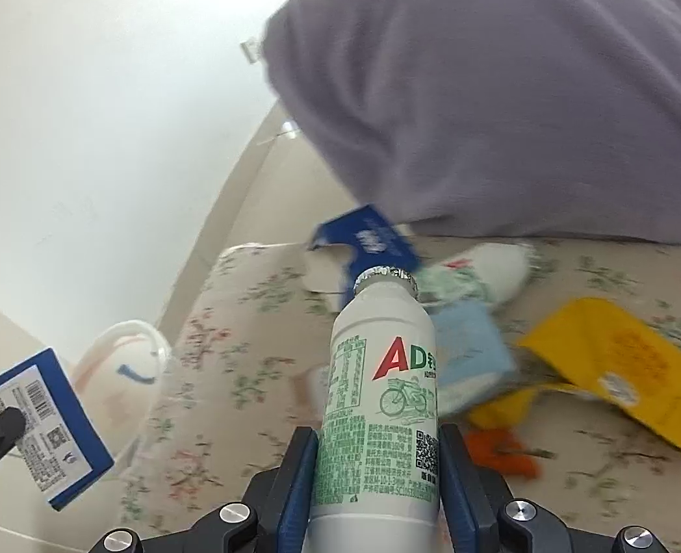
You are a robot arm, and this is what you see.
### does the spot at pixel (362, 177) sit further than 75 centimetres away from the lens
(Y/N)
N.

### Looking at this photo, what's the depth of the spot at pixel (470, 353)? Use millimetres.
Roughly 200 millimetres.

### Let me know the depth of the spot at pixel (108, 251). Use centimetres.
It's roughly 70.9 centimetres from the lens.

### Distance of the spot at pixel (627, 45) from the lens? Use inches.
About 6.3 inches.

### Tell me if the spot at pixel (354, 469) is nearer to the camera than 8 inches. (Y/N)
Y.

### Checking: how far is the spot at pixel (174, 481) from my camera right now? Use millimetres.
Approximately 259 millimetres.

